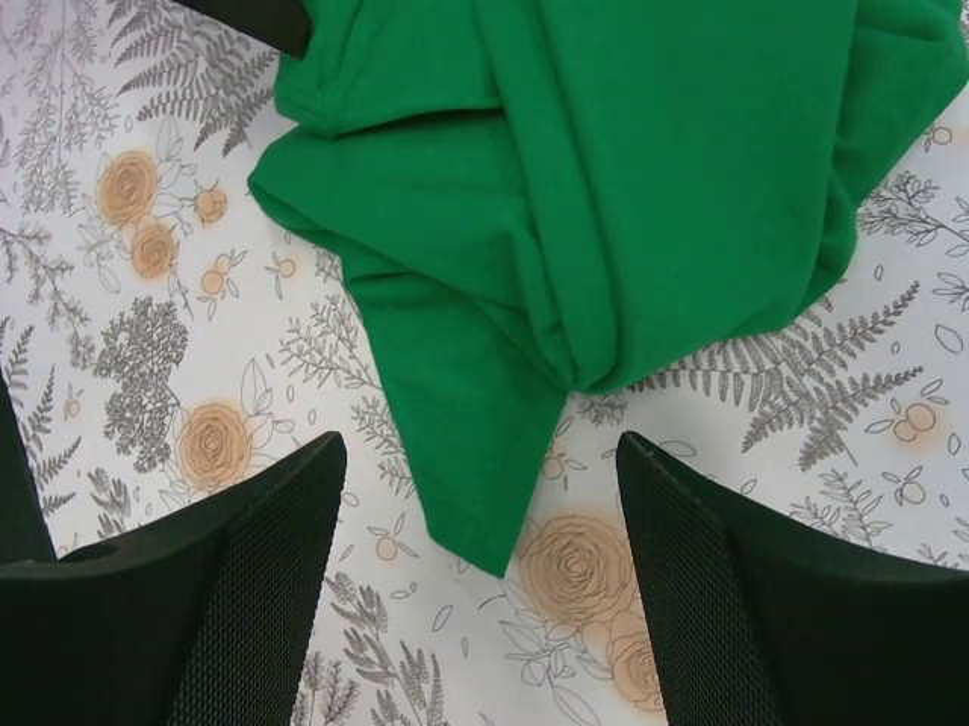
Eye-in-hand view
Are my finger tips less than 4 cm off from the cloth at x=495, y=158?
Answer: No.
